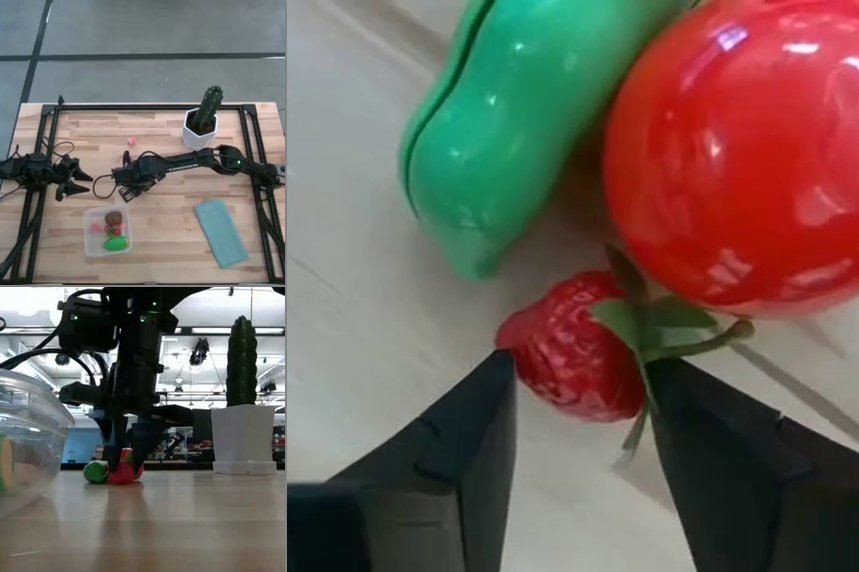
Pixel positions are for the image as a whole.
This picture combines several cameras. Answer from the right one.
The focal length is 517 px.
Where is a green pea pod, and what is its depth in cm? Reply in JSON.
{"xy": [516, 118], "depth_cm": 8.8}
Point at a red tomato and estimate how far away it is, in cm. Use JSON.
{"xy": [772, 151], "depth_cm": 7.5}
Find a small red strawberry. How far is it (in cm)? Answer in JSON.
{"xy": [573, 364], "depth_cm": 10.6}
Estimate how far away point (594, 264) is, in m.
0.120
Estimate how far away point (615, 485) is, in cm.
13.4
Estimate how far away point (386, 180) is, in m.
0.119
